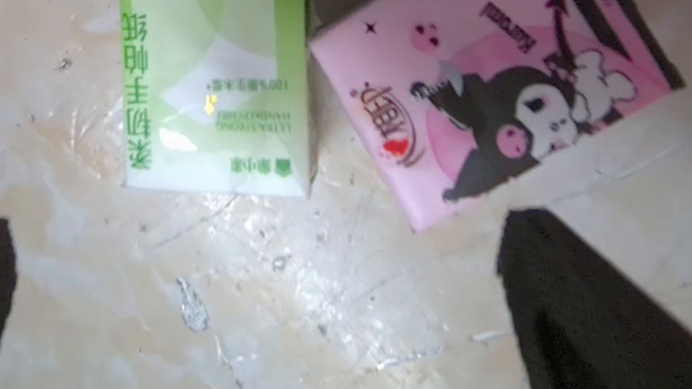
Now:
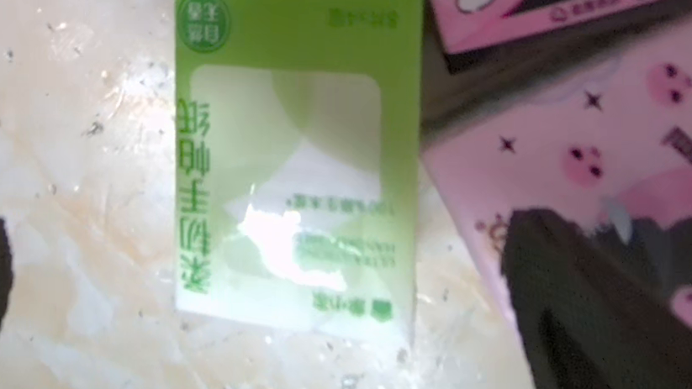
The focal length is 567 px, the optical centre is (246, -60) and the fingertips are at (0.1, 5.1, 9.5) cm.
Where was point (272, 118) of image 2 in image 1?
[194, 20]
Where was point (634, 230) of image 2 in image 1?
[464, 84]
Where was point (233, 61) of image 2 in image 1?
out of view
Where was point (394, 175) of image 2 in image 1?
[287, 57]
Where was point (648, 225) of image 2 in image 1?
[474, 79]
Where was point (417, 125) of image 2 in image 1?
[303, 18]
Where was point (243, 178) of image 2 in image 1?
[173, 72]
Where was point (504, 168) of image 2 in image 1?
[369, 46]
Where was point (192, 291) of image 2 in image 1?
[138, 168]
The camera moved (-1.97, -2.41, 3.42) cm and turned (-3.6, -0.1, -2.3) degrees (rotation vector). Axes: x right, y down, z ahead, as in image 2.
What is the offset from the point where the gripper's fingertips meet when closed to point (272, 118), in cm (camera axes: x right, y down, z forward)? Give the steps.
In image 1: (194, 20)
Lens distortion: small
With the camera's turn undone = (194, 20) rotated by (3.6, 0.1, 2.3) degrees = (193, -18)
Shift in y = -18 - 118 = -136 px
Pixels from centre = -18 - (-60) = 42 px
Depth = (focal length * move down - pixels from centre * move ahead) / shift = (567 * (-2.41) - 42 * 3.42) / (-136) = (-1366.47 - 143.64) / (-136) = -1510.11 / (-136) = 11.1 cm
Right of the camera: about 0.5 cm
Down from the camera: about 3.3 cm
Offset = (right, down, depth) - fingertips = (0.5, 3.3, 11.1) - (0.1, 5.1, 9.5) = (0.4, -1.8, 1.6) cm
If I closed now, would that point be between the fingertips? no
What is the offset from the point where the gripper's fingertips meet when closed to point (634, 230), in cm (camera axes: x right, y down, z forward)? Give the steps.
In image 1: (464, 84)
Lens distortion: small
With the camera's turn undone = (464, 84) rotated by (3.6, 0.1, 2.3) degrees = (457, 55)
Shift in x = 457 - 634 = -177 px
Pixels from centre = 457 - 246 = 211 px
Depth = (focal length * move right - pixels from centre * move ahead) / shift = (567 * (-1.97) - 211 * 3.42) / (-177) = (-1116.99 - 721.62) / (-177) = -1838.61 / (-177) = 10.4 cm
Right of the camera: about 7.1 cm
Down from the camera: about 5.0 cm
Offset = (right, down, depth) - fingertips = (7.1, 5.0, 10.4) - (0.1, 5.1, 9.5) = (7.0, -0.1, 0.9) cm
If I closed now, would that point be between the fingertips? no
